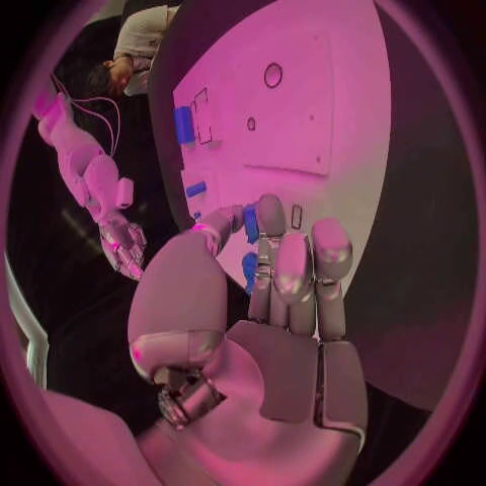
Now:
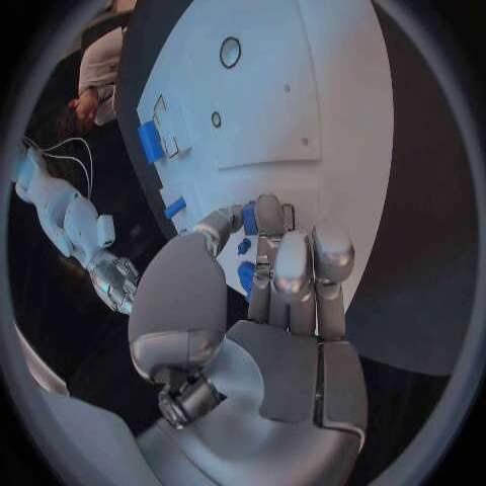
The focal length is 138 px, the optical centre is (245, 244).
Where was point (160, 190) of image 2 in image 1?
[181, 171]
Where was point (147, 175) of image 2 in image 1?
[170, 155]
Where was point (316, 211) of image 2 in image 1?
[319, 216]
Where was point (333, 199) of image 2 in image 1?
[334, 210]
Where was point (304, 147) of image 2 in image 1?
[317, 163]
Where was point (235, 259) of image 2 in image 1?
[240, 250]
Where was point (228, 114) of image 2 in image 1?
[262, 123]
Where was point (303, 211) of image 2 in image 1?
[309, 214]
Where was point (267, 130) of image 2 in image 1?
[291, 144]
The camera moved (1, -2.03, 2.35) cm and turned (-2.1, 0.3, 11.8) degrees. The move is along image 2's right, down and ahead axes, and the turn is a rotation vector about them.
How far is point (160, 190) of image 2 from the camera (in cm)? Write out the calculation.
Same point in image 1: (181, 171)
Lens distortion: too large to triangulate
Depth ≈ 28.3 cm
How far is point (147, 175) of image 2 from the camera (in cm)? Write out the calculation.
Same point in image 1: (170, 155)
Lens distortion: too large to triangulate
Depth ≈ 29.8 cm
